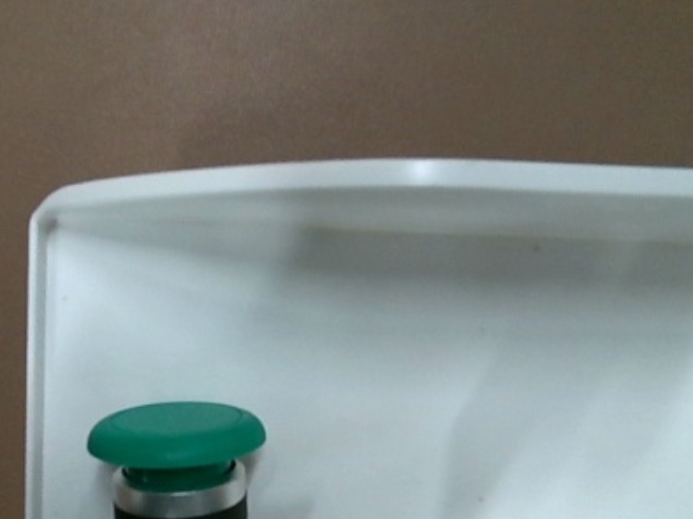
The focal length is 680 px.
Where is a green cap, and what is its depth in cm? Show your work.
Pixel: (175, 447)
Opposite edges: (88, 446), (259, 446)
Apparent size = 259 - 88 = 171 px
True size: about 3.8 cm
Distance from the camera = focal length * true size / apparent size = 680 * 3.8 / 171 = 15.1 cm
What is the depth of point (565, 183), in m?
0.12
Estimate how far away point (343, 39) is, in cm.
24.4
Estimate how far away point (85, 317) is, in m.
0.17
